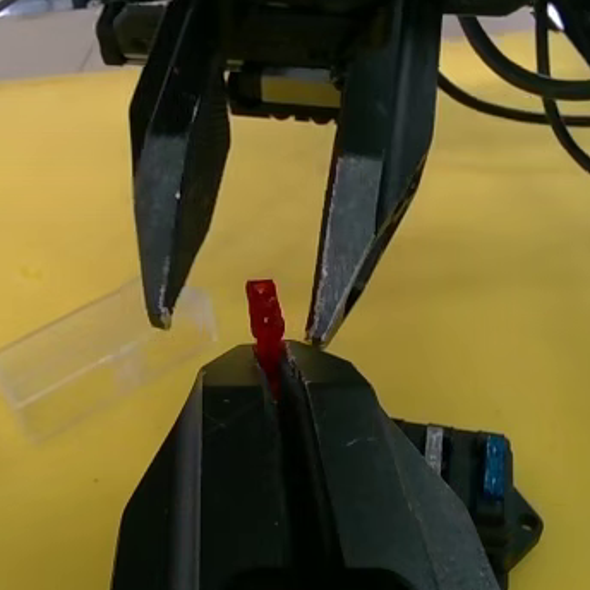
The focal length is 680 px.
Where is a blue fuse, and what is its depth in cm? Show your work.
Position in the image: (498, 443)
Edges: (492, 498), (496, 434)
Size in pixels = √((496 - 492)² + (498 - 434)²) = 64 px
Actual size ≈ 1.9 cm
Depth = focal length · actual size / size in pixels = 680 · 1.9 / 64 = 20.2 cm
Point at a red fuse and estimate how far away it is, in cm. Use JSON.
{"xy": [264, 313], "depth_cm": 9.3}
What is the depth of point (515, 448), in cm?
22.3
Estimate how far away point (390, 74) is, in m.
0.12
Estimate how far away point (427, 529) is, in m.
0.06
